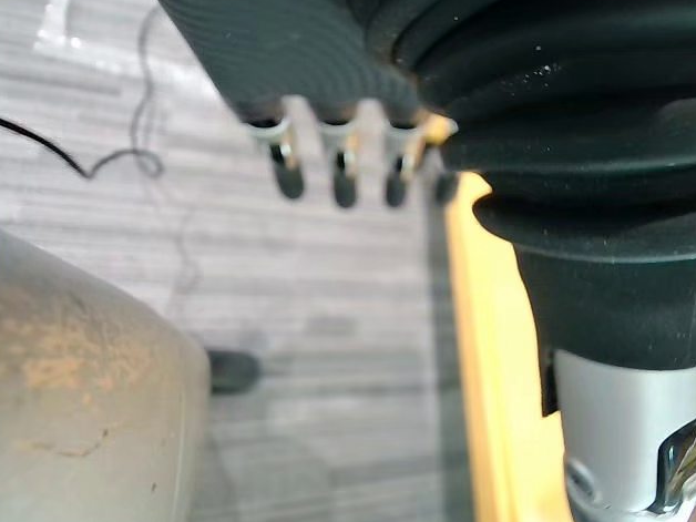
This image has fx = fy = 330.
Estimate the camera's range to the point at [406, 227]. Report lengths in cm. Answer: 66.5 cm
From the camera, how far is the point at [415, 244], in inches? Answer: 25.9 in
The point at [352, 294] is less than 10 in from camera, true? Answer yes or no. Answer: No
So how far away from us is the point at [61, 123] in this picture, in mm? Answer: 543 mm
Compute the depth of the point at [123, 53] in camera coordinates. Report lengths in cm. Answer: 61.8 cm
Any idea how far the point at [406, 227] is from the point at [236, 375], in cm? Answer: 40.4 cm
